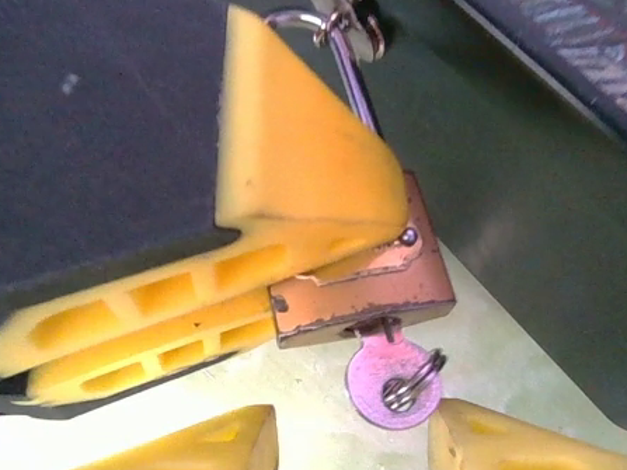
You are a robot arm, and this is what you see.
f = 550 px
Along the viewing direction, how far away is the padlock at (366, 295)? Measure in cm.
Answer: Roughly 8.6 cm.
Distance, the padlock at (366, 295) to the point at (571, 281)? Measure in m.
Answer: Roughly 0.058 m.
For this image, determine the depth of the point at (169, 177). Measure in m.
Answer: Roughly 0.063 m.
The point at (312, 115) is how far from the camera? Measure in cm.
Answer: Roughly 7.8 cm.
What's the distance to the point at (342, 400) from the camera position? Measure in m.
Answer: Roughly 0.168 m.
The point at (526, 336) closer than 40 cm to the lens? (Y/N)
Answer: Y.
